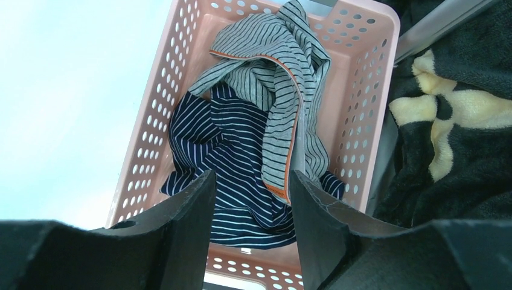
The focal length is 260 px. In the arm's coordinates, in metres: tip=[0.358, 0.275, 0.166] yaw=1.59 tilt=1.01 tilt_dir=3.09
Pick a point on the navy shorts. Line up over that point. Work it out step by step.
Navy shorts: at (229, 151)
Going straight down, the gripper lands at: (240, 176)
Gap right in the picture ≈ -0.012 m
Gap up in the picture ≈ 0.024 m
Picture right, in the arm's axes = (cos(yaw), sin(yaw)) = (cos(1.59), sin(1.59)) = (-0.019, 1.000)
Picture up, in the arm's axes = (-sin(yaw), cos(yaw)) = (-1.000, -0.019)
Move = gap right × picture right + gap up × picture up = -0.012 × (-0.019, 1.000) + 0.024 × (-1.000, -0.019) = (-0.024, -0.012) m
New position = tip + move = (0.358, 0.275) + (-0.024, -0.012) = (0.334, 0.263) m
Length of the move = √((-0.024)² + (-0.012)²) = 0.027 m
Lined up already (within 0.02 m)? 0.027 ≥ 0.02, so no
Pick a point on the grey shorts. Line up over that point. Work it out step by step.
Grey shorts: at (272, 73)
Going straight down, the gripper lands at: (240, 176)
Gap right in the picture ≈ 0.029 m
Gap up in the picture ≈ 0.099 m
Picture right, in the arm's axes = (cos(yaw), sin(yaw)) = (cos(1.59), sin(1.59)) = (-0.019, 1.000)
Picture up, in the arm's axes = (-sin(yaw), cos(yaw)) = (-1.000, -0.019)
Move = gap right × picture right + gap up × picture up = 0.029 × (-0.019, 1.000) + 0.099 × (-1.000, -0.019) = (-0.100, 0.027) m
New position = tip + move = (0.358, 0.275) + (-0.100, 0.027) = (0.258, 0.302) m
Length of the move = √((-0.100)² + 0.027²) = 0.104 m
Lined up already (within 0.02 m)? 0.104 ≥ 0.02, so no
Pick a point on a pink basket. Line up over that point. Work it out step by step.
Pink basket: at (356, 120)
Going straight down, the gripper lands at: (240, 176)
Gap right in the picture ≈ 0.123 m
Gap up in the picture ≈ 0.060 m
Picture right, in the arm's axes = (cos(yaw), sin(yaw)) = (cos(1.59), sin(1.59)) = (-0.019, 1.000)
Picture up, in the arm's axes = (-sin(yaw), cos(yaw)) = (-1.000, -0.019)
Move = gap right × picture right + gap up × picture up = 0.123 × (-0.019, 1.000) + 0.060 × (-1.000, -0.019) = (-0.062, 0.122) m
New position = tip + move = (0.358, 0.275) + (-0.062, 0.122) = (0.296, 0.397) m
Length of the move = √((-0.062)² + 0.122²) = 0.137 m
Lined up already (within 0.02 m)? 0.137 ≥ 0.02, so no
